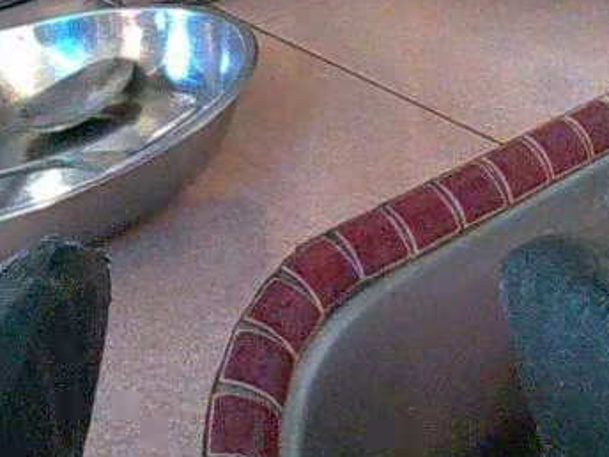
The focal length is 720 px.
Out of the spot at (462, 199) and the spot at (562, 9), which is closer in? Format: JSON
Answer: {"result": "spot at (462, 199)"}
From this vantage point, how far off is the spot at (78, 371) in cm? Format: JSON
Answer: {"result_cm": 8.6}
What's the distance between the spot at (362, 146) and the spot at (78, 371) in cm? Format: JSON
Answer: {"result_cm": 17.7}
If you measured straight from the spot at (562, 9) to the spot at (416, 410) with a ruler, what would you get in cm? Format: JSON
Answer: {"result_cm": 19.1}
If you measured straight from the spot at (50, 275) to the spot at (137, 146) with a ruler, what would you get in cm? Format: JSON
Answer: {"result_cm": 19.1}
